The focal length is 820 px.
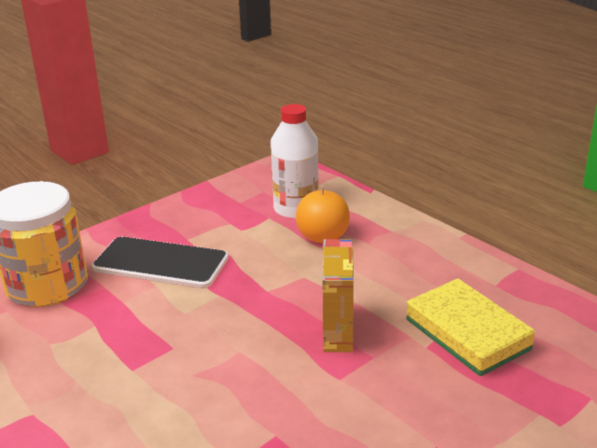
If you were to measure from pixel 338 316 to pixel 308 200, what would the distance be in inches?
8.22

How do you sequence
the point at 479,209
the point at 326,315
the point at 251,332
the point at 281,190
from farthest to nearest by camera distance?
the point at 479,209 > the point at 281,190 > the point at 251,332 > the point at 326,315

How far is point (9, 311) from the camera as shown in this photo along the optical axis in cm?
86.9

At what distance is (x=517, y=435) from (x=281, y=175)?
1.428ft

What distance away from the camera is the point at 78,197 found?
9.240ft

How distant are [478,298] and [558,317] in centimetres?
8.6

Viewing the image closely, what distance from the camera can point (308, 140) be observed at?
0.981m

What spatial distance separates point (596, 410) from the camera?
72.3 cm

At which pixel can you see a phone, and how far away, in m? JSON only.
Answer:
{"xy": [161, 261], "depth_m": 0.929}

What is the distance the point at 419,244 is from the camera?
0.964 meters

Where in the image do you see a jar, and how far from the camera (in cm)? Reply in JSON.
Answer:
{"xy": [40, 245], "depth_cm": 83.2}

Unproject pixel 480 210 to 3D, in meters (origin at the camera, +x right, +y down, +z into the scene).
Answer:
(0.594, -0.044, 2.674)

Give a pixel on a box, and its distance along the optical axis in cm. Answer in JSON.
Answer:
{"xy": [338, 295], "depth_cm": 76.3}

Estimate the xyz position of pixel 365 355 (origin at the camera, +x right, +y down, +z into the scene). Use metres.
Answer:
(0.065, 0.127, 0.794)

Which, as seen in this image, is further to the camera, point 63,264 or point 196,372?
point 63,264

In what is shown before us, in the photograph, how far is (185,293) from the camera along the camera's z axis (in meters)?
0.890

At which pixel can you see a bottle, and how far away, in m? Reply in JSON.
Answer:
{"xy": [293, 161], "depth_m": 0.983}

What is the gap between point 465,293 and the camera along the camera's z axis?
836 millimetres

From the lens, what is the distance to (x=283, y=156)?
0.983 m

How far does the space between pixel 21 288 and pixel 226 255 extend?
224 mm
